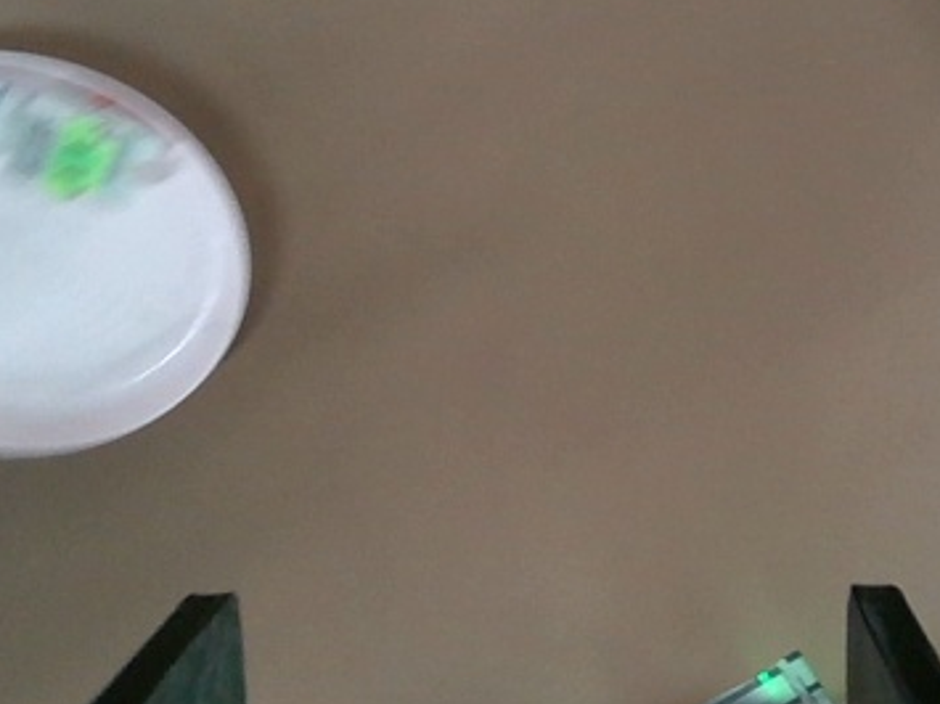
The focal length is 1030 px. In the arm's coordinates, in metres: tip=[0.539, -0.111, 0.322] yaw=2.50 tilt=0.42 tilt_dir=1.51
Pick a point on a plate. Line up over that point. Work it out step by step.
Plate: at (6, 250)
Spot straight below the gripper: (414, 63)
Error right in the image ≈ -0.182 m
Error up in the image ≈ -0.066 m
Image right, in the arm's axes = (cos(yaw), sin(yaw)) = (cos(2.50), sin(2.50)) = (-0.801, 0.598)
Image up, in the arm's axes = (-sin(yaw), cos(yaw)) = (-0.598, -0.801)
Move = error right × image right + error up × image up = -0.182 × (-0.801, 0.598) + (-0.066) × (-0.598, -0.801) = (0.185, -0.056) m
Goal = tip + move = (0.539, -0.111) + (0.185, -0.056) = (0.724, -0.167) m
Length of the move = √(0.185² + (-0.056)²) = 0.193 m
Lined up before the move (within 0.02 m)? 0.193 ≥ 0.02, so no
